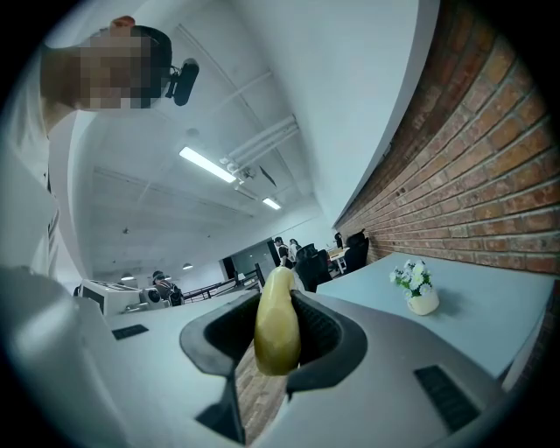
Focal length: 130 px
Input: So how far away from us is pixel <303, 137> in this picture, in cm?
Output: approx. 186.0 centimetres
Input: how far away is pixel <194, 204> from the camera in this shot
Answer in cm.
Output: approx. 333.7 centimetres
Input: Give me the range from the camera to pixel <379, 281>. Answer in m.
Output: approx. 0.668 metres
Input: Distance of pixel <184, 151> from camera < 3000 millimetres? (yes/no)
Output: yes
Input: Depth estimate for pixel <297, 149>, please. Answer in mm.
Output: approx. 2617 millimetres
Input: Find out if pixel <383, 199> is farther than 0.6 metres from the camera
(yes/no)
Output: yes
